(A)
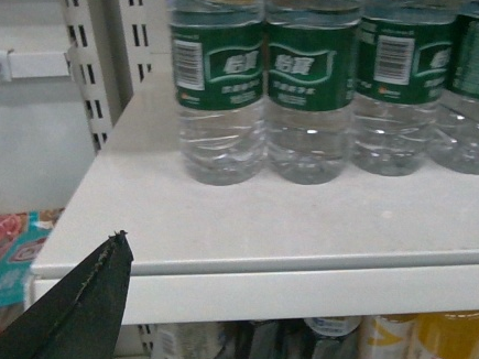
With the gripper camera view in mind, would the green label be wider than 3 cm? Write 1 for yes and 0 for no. 1
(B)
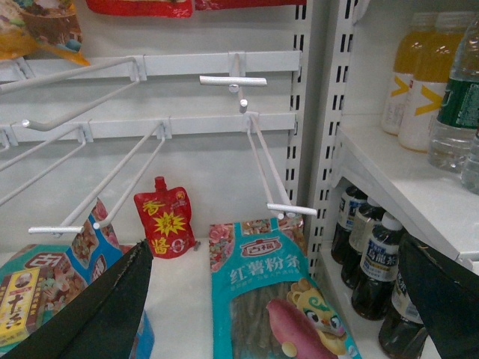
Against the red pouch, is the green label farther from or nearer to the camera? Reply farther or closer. Closer
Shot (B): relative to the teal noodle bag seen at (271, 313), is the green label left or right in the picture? Right
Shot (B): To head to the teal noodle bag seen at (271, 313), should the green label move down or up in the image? Down
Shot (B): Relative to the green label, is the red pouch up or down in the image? Down
